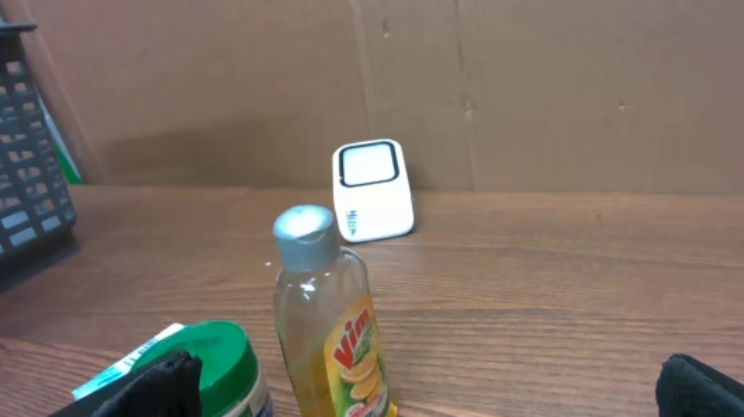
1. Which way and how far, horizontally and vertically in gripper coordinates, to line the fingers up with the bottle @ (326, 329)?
Left: 6.0 cm, down: 8.6 cm.
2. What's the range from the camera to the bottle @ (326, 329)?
23.9 cm.
